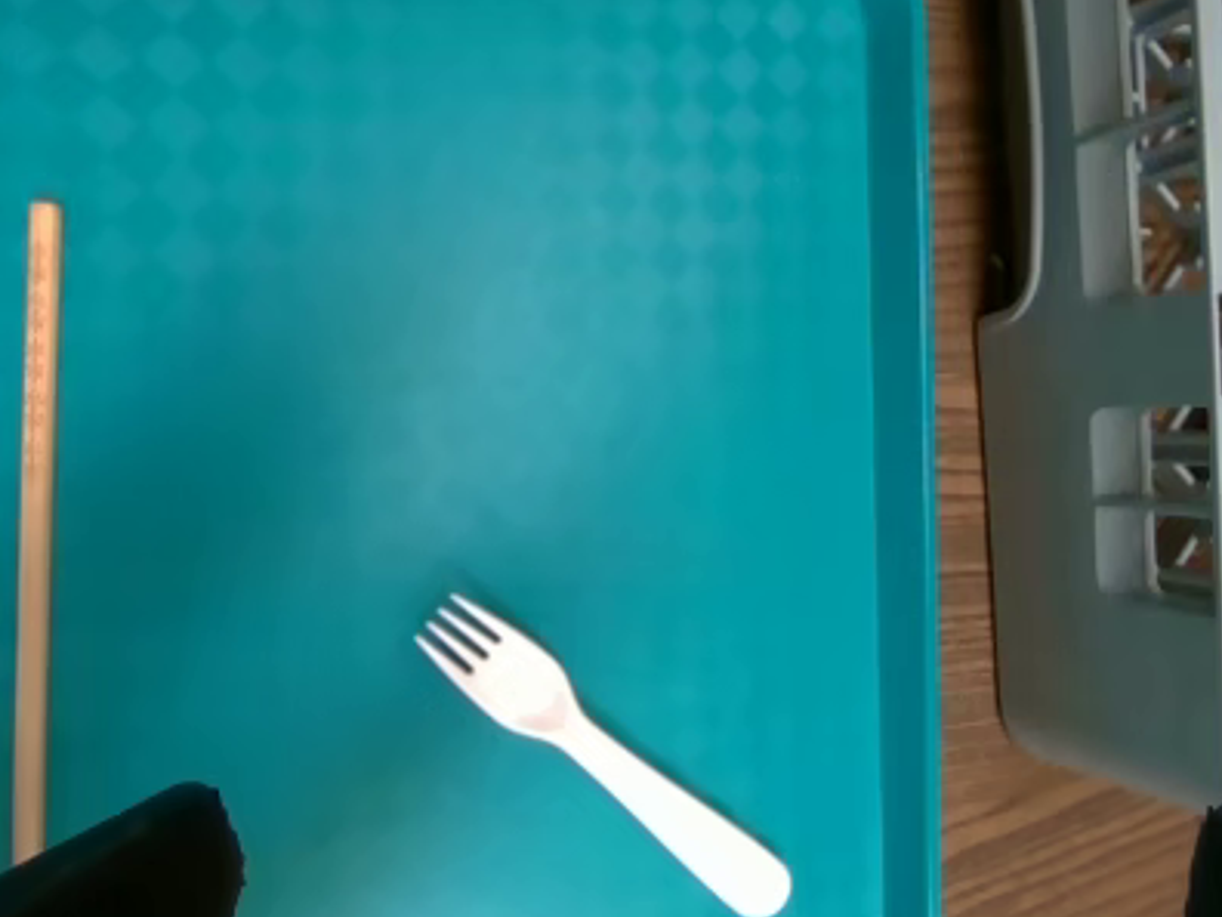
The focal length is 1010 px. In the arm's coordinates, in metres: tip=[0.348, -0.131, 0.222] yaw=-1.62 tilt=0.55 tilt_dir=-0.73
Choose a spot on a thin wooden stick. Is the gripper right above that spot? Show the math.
Thin wooden stick: at (44, 217)
Going straight down, the gripper lands at: (446, 568)
Offset right in the picture: about -0.105 m
Offset up in the picture: about 0.097 m
Picture right, in the arm's axes = (cos(yaw), sin(yaw)) = (cos(-1.62), sin(-1.62)) = (-0.049, -0.999)
Picture up, in the arm's axes = (-sin(yaw), cos(yaw)) = (0.999, -0.049)
Move = offset right * picture right + offset up * picture up = -0.105 * (-0.049, -0.999) + 0.097 * (0.999, -0.049) = (0.102, 0.100) m
New position = tip + move = (0.348, -0.131) + (0.102, 0.100) = (0.450, -0.031) m
Distance to move = sqrt(0.102^2 + 0.100^2) = 0.143 m
Lined up (within 0.02 m)? 0.143 >= 0.02, so no
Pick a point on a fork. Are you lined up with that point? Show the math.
Fork: at (498, 665)
Going straight down, the gripper lands at: (446, 568)
Offset right in the picture: about 0.015 m
Offset up in the picture: about -0.030 m
Picture right, in the arm's axes = (cos(yaw), sin(yaw)) = (cos(-1.62), sin(-1.62)) = (-0.049, -0.999)
Picture up, in the arm's axes = (-sin(yaw), cos(yaw)) = (0.999, -0.049)
Move = offset right * picture right + offset up * picture up = 0.015 * (-0.049, -0.999) + (-0.030) * (0.999, -0.049) = (-0.031, -0.014) m
New position = tip + move = (0.348, -0.131) + (-0.031, -0.014) = (0.317, -0.145) m
Distance to move = sqrt((-0.031)^2 + (-0.014)^2) = 0.034 m
Lined up (within 0.02 m)? 0.034 >= 0.02, so no
